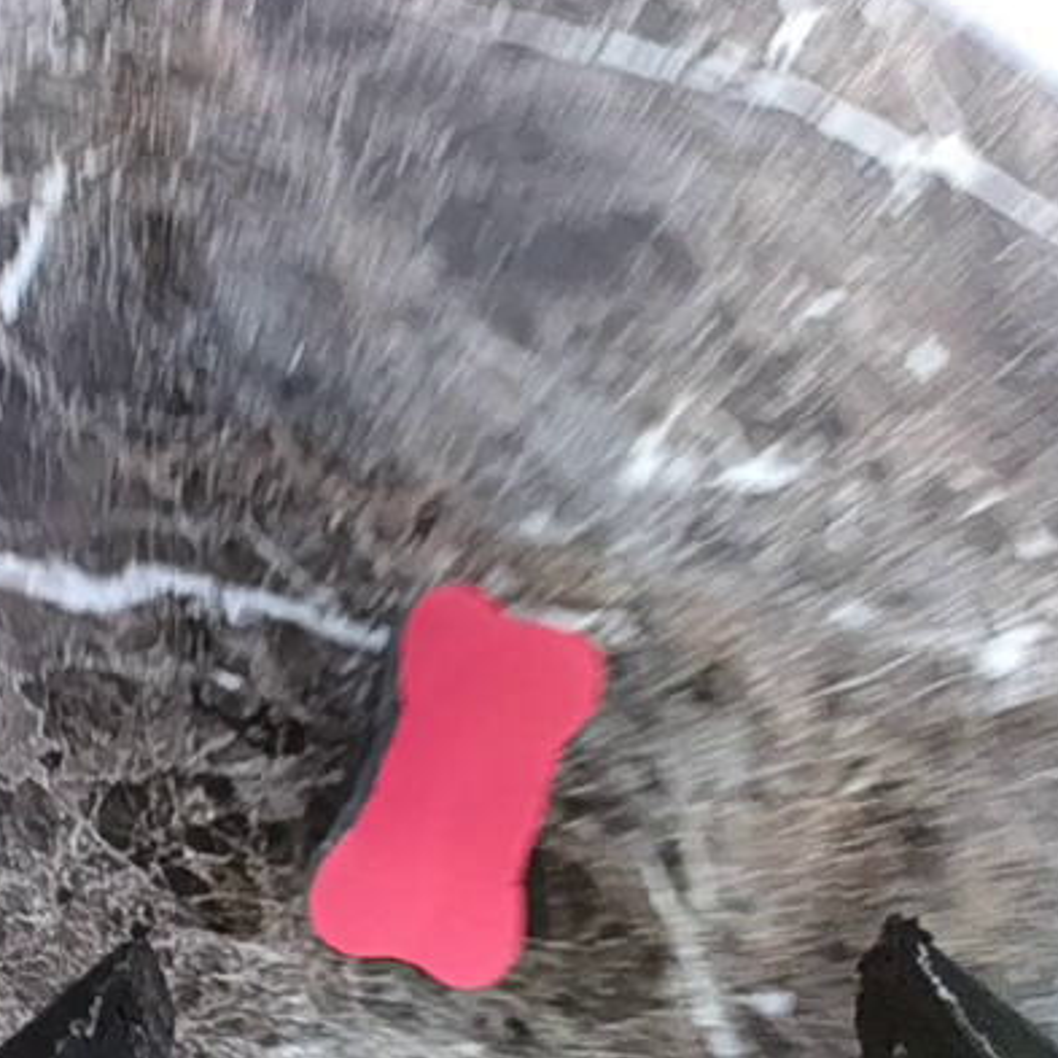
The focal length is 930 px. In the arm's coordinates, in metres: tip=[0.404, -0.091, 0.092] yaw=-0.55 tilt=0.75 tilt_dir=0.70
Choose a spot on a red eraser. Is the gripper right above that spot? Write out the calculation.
Red eraser: pixel (421, 884)
Spot straight below the gripper: (412, 908)
Gap right in the image ≈ 0.002 m
Gap up in the image ≈ 0.005 m
Image right, in the arm's axes = (cos(yaw), sin(yaw)) = (cos(-0.55), sin(-0.55)) = (0.853, -0.523)
Image up, in the arm's axes = (-sin(yaw), cos(yaw)) = (0.523, 0.853)
Move = gap right × image right + gap up × image up = 0.002 × (0.853, -0.523) + 0.005 × (0.523, 0.853) = (0.004, 0.003) m
Goal = tip + move = (0.404, -0.091) + (0.004, 0.003) = (0.408, -0.088) m
Distance to move = √(0.004² + 0.003²) = 0.005 m
Lined up (within 0.02 m)? 0.005 < 0.02, so yes
